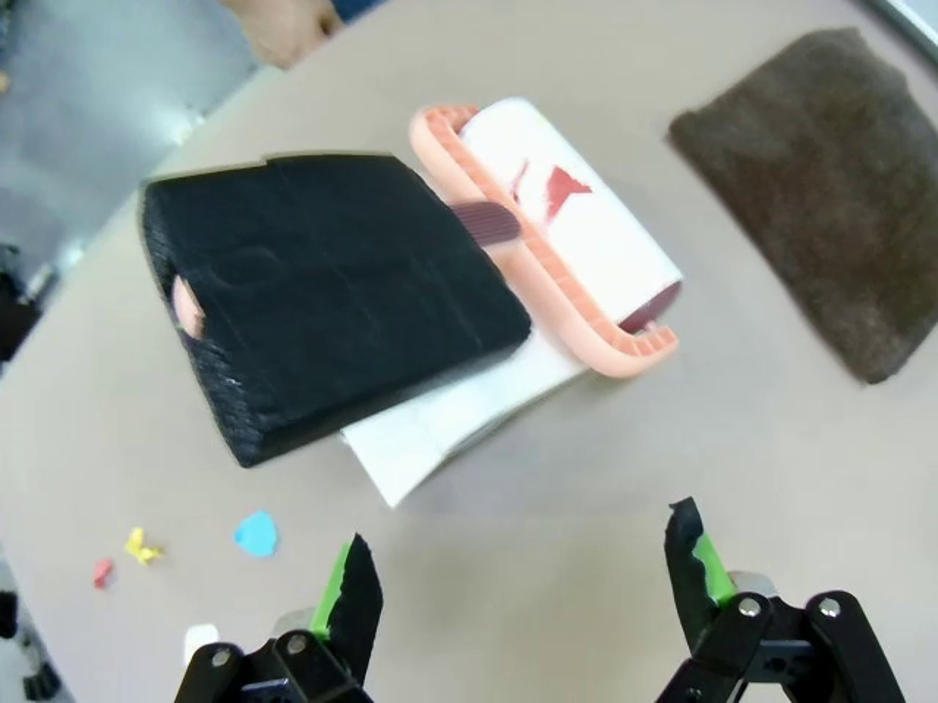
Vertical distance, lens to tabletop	23.7 centimetres
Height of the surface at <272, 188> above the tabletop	12.9 centimetres
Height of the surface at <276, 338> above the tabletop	14.2 centimetres
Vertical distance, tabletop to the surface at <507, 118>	5.6 centimetres
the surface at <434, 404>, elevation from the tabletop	8.7 centimetres
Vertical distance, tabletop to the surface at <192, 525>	0.0 centimetres
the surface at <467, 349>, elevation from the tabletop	11.1 centimetres
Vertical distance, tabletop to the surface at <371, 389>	13.1 centimetres
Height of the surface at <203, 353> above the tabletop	14.7 centimetres
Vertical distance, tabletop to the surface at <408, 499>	0.0 centimetres
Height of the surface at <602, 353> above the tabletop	6.3 centimetres
